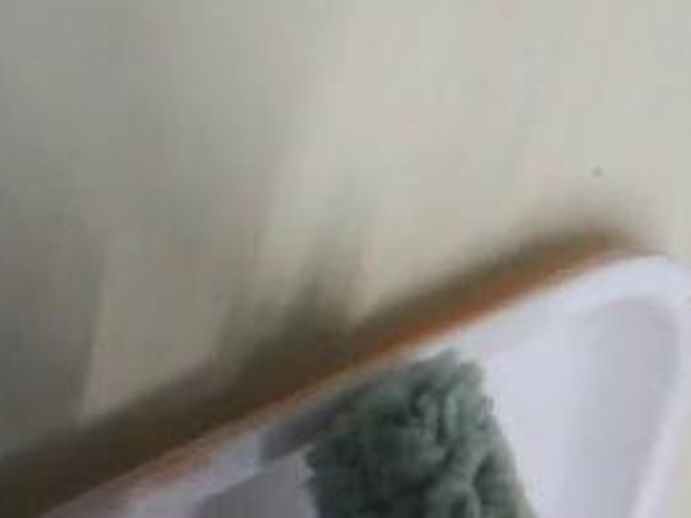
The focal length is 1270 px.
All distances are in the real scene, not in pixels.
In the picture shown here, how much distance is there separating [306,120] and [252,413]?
40 mm

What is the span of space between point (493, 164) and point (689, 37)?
3.3cm

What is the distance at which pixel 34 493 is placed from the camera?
14.3 cm

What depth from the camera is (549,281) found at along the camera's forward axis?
17.7cm

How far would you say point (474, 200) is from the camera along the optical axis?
161 millimetres

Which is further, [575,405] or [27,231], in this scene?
[575,405]

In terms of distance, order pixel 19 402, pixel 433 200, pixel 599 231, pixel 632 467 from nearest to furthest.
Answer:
pixel 19 402 < pixel 433 200 < pixel 599 231 < pixel 632 467

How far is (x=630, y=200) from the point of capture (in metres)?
0.183

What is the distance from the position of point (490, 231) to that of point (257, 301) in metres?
0.036

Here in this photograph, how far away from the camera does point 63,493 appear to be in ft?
0.477

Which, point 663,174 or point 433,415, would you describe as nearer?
point 433,415

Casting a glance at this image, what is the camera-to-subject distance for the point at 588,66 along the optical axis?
0.160 meters

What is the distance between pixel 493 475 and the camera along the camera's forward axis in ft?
0.428

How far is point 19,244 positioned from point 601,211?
0.089 meters

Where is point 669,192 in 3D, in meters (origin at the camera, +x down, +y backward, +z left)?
(-0.010, -0.189, -0.047)

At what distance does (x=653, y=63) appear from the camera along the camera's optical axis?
16.8 centimetres

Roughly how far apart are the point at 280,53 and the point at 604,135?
58 millimetres

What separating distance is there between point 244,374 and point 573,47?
0.183 feet

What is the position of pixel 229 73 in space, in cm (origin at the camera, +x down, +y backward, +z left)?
(-1.8, -12.6, 1.1)

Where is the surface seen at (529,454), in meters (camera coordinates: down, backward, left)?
(0.031, -0.204, -0.030)

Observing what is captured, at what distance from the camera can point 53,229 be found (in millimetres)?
124

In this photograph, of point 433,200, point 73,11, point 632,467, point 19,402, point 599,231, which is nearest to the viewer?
point 73,11

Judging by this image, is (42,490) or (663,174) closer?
(42,490)
